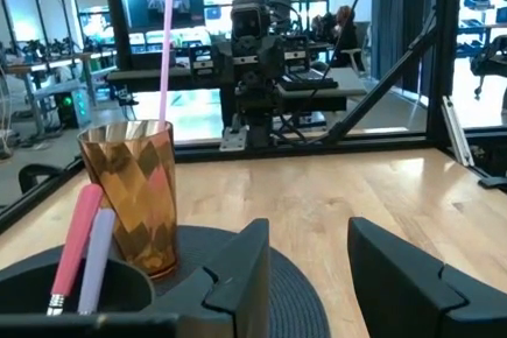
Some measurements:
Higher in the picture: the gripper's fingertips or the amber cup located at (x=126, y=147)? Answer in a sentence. In the picture, the amber cup located at (x=126, y=147) appears higher than the gripper's fingertips.
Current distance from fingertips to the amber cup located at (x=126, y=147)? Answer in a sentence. Measured from the fingertips, the amber cup located at (x=126, y=147) is 27.1 cm away.
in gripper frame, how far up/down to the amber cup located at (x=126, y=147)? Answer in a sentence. The up/down move of the end effector in its own frame that lines it up with the amber cup located at (x=126, y=147) is 4.5 cm down.
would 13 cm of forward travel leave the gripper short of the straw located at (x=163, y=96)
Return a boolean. true
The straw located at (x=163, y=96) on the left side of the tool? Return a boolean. true
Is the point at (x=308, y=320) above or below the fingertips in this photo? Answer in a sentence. The point at (x=308, y=320) appears below the fingertips in the photo.
